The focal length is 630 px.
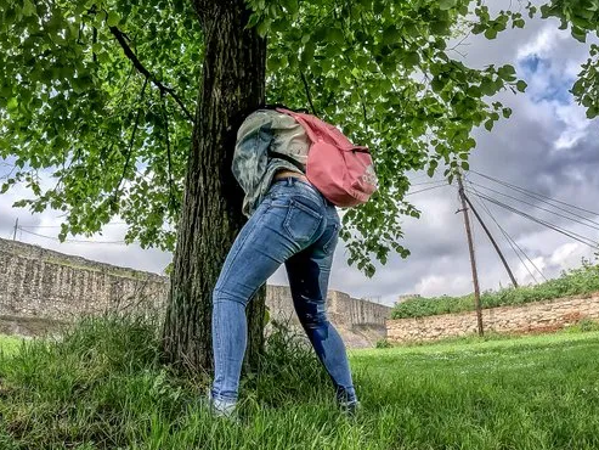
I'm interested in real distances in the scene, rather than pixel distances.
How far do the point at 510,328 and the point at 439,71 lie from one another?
2623cm

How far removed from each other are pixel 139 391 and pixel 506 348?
15433 millimetres

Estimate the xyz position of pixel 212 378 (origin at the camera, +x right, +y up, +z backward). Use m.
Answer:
(-0.50, -0.88, -3.60)

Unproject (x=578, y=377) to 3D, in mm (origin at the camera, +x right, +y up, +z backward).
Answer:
(2808, -1534, -6525)

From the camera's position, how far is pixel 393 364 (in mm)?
13512

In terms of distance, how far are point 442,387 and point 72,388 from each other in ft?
9.18

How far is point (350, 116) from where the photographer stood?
8.31 meters

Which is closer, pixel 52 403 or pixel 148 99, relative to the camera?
pixel 52 403

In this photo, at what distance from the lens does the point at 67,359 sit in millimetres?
3582

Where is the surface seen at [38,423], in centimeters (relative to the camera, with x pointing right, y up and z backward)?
(-114, -86, -269)

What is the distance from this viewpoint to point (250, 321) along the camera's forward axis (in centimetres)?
402

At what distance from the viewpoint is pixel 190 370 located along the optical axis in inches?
145

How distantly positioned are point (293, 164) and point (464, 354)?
1411 cm

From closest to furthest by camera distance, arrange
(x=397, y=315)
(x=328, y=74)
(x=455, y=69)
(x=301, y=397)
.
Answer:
(x=301, y=397) < (x=455, y=69) < (x=328, y=74) < (x=397, y=315)

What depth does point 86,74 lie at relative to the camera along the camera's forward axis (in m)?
4.93

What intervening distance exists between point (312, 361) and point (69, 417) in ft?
5.70

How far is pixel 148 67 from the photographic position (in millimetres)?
7843

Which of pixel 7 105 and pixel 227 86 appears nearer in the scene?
pixel 227 86

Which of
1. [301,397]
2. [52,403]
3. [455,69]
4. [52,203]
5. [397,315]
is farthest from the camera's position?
[397,315]

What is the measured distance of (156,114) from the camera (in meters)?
6.75

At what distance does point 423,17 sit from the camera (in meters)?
4.95

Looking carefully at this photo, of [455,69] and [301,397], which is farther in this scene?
[455,69]

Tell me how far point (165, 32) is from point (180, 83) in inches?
24.4
